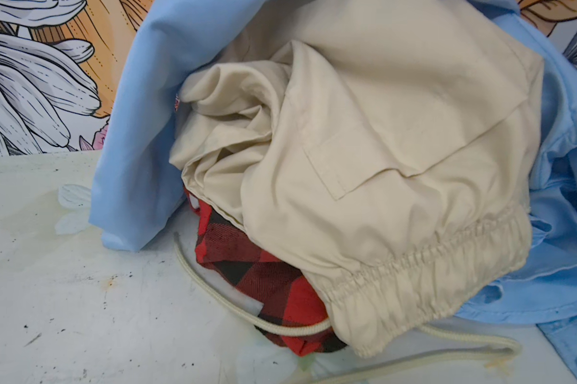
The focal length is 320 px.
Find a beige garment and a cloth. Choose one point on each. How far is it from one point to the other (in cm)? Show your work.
Beige garment: at (382, 156), depth ≈ 17.0 cm
Cloth: at (257, 273), depth ≈ 22.5 cm
Offset in the image plane ≈ 9.2 cm
Depth offset = 22.5 − 17.0 = 5.5 cm
Straight-line distance = √(offset in the image plane² + depth offset²) = √(9.2² + 5.5²) = 10.7 cm
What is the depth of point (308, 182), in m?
0.171
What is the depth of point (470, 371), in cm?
20.3
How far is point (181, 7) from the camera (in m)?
0.156
